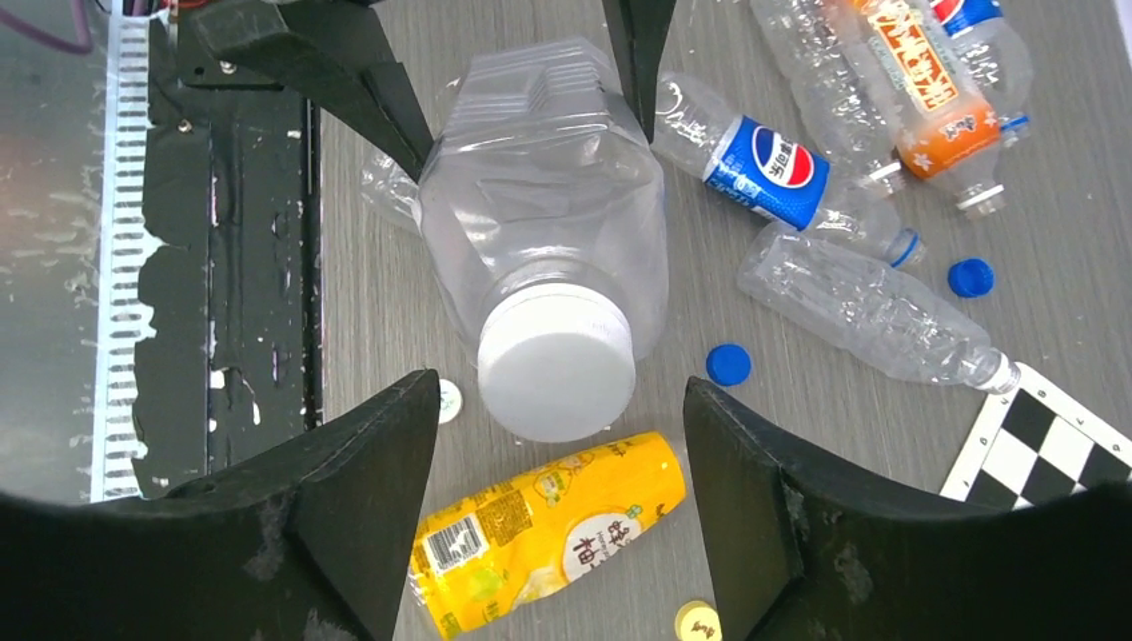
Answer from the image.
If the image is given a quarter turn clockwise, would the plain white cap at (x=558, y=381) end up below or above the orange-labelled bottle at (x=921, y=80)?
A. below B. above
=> B
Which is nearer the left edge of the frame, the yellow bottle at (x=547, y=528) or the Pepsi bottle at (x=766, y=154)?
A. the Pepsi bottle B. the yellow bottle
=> B
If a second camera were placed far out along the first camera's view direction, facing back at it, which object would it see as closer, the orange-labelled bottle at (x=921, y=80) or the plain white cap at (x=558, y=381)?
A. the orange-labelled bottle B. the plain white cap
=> A
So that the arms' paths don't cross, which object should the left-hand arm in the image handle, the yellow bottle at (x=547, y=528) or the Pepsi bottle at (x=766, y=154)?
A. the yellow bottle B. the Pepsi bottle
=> A
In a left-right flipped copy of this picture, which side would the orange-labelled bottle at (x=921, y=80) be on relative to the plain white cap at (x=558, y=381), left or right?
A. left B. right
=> A
